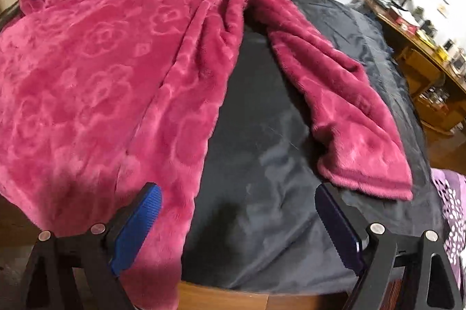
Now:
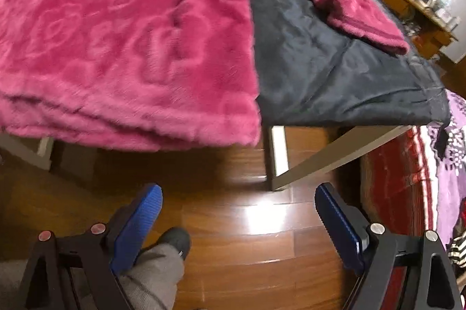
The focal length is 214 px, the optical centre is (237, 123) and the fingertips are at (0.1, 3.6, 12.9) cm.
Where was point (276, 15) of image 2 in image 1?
[247, 162]
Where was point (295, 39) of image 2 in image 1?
[255, 205]
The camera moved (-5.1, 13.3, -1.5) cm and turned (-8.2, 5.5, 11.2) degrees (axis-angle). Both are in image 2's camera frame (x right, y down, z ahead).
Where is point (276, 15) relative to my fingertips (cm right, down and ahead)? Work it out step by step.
In image 1: (247, 162)
Lens distortion: too large to triangulate
Estimated depth: about 22.5 cm
Right of the camera: about 4.5 cm
Down from the camera: about -12.7 cm
Offset = (right, down, depth) - fingertips = (4.5, -12.7, 22.5) - (0.1, 3.6, 12.9) = (4.4, -16.3, 9.6) cm
Would closing now pinch that exact spot? no
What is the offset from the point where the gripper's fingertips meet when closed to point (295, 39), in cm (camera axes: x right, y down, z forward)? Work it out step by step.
In image 1: (255, 205)
Lens distortion: too large to triangulate
Estimated depth: about 20.9 cm
Right of the camera: about 6.1 cm
Down from the camera: about -9.0 cm
Offset = (right, down, depth) - fingertips = (6.1, -9.0, 20.9) - (0.1, 3.6, 12.9) = (6.0, -12.6, 8.0) cm
Would closing now pinch that exact spot? no
